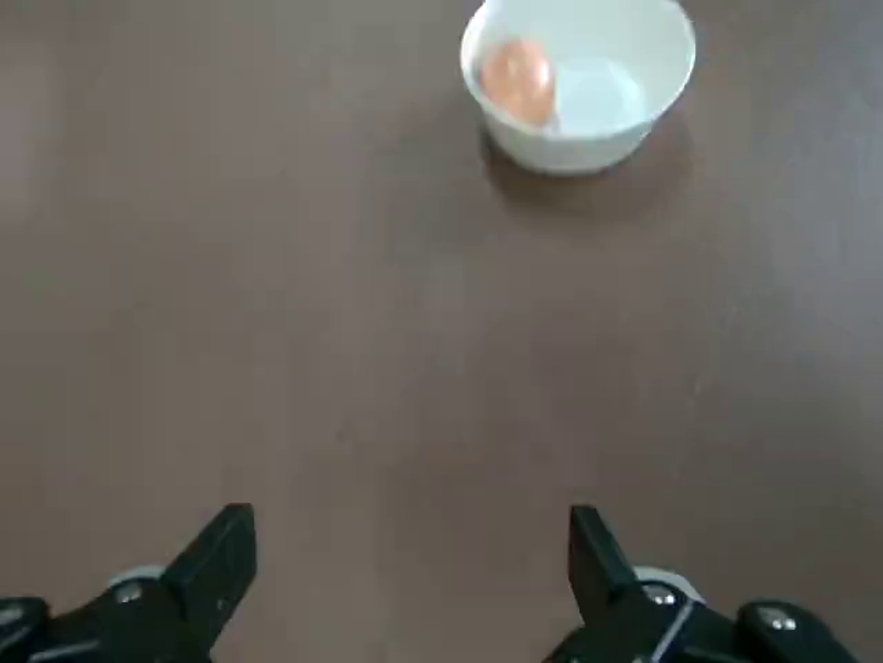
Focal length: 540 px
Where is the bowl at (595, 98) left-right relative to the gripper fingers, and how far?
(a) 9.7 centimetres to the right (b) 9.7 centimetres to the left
(a) 9.7 centimetres to the right
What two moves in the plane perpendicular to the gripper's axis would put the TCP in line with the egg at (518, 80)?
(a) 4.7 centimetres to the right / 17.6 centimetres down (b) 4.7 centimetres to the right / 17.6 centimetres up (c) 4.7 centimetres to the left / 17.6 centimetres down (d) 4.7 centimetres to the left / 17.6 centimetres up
(b) 4.7 centimetres to the right / 17.6 centimetres up
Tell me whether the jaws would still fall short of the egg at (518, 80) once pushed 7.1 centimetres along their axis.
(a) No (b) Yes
(b) Yes
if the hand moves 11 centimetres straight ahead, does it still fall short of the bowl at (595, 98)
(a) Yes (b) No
(a) Yes
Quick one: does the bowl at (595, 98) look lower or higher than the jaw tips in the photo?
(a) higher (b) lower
(a) higher
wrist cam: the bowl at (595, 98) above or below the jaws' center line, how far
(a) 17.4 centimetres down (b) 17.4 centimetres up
(b) 17.4 centimetres up
